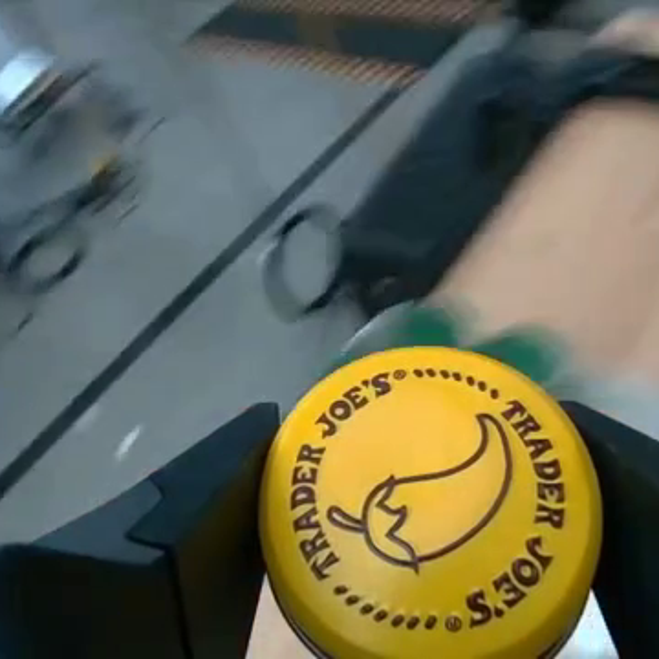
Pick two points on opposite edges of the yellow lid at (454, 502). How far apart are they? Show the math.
Real size: about 4.4 cm
Edges: (262, 504), (599, 501)
Apparent size = sqrt((599 - 262)^2 + (504 - 501)^2) = 337 px
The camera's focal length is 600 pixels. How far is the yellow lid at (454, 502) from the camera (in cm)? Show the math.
Depth = focal length * real size / apparent size = 600 * 4.4 / 337 = 7.8 cm
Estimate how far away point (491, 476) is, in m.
0.078
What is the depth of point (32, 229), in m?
2.314
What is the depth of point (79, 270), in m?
2.072
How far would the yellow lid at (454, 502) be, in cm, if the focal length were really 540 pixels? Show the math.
Depth = focal length * real size / apparent size = 540 * 4.4 / 337 = 7.1 cm
